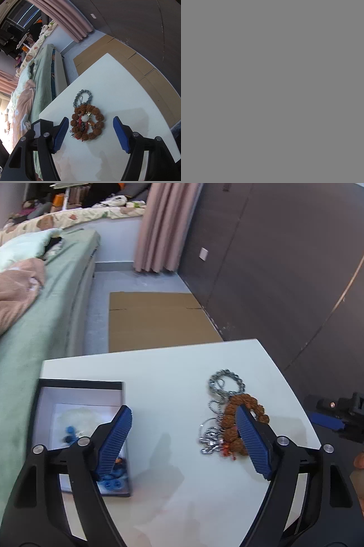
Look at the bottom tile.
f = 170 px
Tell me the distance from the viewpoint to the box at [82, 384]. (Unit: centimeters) about 16.5cm
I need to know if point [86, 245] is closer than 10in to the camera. no
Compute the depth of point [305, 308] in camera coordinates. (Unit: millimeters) about 542mm
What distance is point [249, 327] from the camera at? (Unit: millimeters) about 860mm
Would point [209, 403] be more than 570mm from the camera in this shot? no
